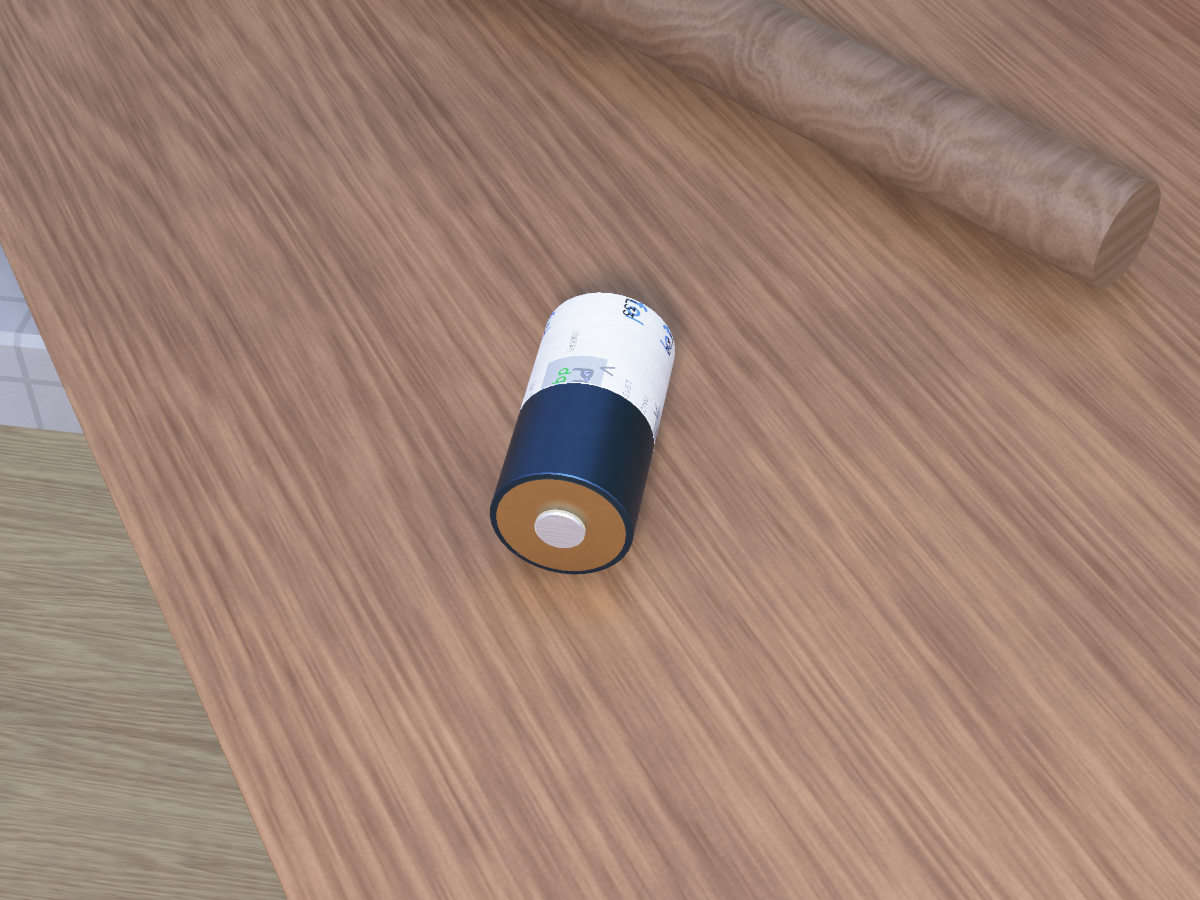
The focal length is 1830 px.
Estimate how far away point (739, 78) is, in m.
0.424
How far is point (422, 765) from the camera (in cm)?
30.4
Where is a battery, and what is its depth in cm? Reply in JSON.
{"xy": [585, 435], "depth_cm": 32.3}
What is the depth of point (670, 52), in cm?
43.7
